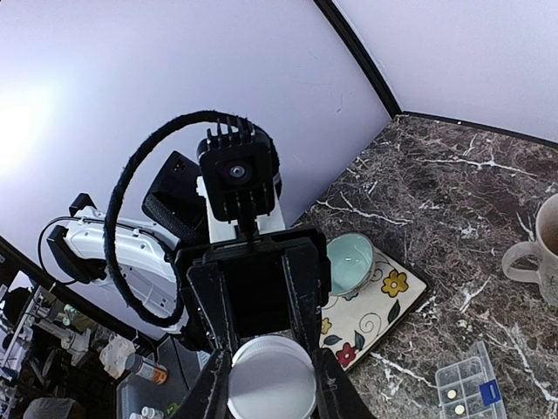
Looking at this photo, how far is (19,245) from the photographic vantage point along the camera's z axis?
57.5 centimetres

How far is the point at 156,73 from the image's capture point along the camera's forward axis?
1.919 ft

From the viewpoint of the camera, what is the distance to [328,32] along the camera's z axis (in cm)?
68.8

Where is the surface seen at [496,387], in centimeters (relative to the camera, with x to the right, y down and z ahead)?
(23.1, 18.1, 20.7)

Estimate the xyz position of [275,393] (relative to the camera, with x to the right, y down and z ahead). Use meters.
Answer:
(0.001, 0.054, 0.077)

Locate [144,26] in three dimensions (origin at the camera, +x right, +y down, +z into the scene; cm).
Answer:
(-28.1, -40.6, 53.7)

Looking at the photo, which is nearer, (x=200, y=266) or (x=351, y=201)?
(x=200, y=266)

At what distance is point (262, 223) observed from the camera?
7.96 inches

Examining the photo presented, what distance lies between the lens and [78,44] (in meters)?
0.495

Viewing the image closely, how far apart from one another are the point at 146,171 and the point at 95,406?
110.97 inches

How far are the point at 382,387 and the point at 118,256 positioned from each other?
1.339 ft

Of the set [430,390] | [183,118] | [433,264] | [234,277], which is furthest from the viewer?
[433,264]

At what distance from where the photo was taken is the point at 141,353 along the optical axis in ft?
2.571

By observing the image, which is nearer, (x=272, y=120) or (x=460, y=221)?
(x=460, y=221)

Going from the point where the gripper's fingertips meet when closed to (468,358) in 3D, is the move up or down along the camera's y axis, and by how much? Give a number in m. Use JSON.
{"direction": "down", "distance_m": 0.146}

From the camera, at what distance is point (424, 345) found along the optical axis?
364mm

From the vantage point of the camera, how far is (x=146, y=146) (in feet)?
0.488

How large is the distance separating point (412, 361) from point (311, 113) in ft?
2.021

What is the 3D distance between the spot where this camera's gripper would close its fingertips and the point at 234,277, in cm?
9.0

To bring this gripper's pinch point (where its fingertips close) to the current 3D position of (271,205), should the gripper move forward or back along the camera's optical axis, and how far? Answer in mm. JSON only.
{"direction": "forward", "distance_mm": 71}

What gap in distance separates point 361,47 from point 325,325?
0.694m

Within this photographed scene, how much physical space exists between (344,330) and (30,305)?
91.2cm

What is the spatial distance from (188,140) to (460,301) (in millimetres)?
632

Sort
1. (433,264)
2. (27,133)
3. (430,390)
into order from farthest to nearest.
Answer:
(27,133)
(433,264)
(430,390)

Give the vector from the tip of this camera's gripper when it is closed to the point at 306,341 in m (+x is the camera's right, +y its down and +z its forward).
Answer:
(0.017, 0.011, 0.039)

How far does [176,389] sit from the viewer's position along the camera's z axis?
618 mm

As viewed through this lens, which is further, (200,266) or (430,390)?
(430,390)
